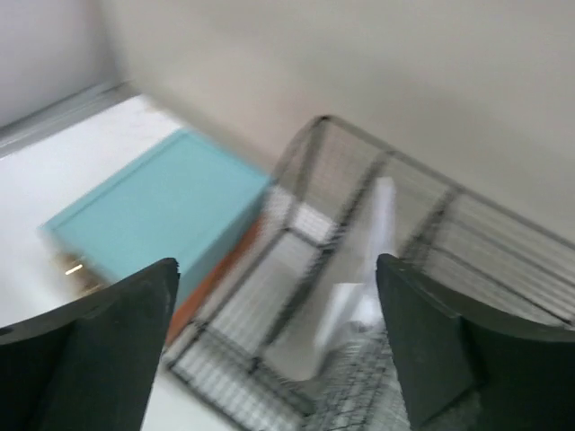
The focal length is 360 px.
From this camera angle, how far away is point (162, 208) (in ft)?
1.421

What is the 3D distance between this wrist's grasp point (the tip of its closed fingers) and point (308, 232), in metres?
0.483

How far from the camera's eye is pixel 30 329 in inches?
2.99

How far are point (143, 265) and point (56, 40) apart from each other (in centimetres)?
61.4

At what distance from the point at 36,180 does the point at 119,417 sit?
2.090ft

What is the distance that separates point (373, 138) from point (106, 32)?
0.674m

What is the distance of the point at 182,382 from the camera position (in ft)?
1.487

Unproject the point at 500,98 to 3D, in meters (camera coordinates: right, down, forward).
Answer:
(0.238, -0.135, 0.395)

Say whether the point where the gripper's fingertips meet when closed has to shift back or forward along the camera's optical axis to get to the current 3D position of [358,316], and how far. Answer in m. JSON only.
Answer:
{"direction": "forward", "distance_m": 0.131}

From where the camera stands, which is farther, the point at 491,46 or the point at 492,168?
the point at 492,168

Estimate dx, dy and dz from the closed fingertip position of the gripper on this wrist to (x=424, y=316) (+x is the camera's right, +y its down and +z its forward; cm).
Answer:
(4.2, 0.8, -5.2)

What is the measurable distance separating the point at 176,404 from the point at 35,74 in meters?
0.705

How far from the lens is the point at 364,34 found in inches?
17.30

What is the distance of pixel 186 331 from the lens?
0.493 metres

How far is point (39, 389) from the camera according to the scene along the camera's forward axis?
0.068m

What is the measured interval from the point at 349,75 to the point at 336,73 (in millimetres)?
19

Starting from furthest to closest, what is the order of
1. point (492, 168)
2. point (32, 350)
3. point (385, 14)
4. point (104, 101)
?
point (104, 101) → point (492, 168) → point (385, 14) → point (32, 350)

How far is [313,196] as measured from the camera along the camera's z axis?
67.3 cm

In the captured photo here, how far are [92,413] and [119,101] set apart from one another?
0.811 metres

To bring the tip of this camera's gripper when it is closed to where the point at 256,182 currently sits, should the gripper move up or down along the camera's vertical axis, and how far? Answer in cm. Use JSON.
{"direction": "up", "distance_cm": 6.7}

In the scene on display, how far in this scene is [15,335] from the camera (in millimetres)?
72

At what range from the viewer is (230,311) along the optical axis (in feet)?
1.707

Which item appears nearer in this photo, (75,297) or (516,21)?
(516,21)

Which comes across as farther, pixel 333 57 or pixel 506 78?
pixel 333 57

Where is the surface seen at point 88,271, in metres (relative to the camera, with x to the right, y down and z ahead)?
(-0.229, 0.061, 0.401)

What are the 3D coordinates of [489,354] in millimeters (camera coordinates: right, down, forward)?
(38, 26, 66)

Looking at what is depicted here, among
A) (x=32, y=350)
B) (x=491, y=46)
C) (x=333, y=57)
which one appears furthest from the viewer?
(x=333, y=57)
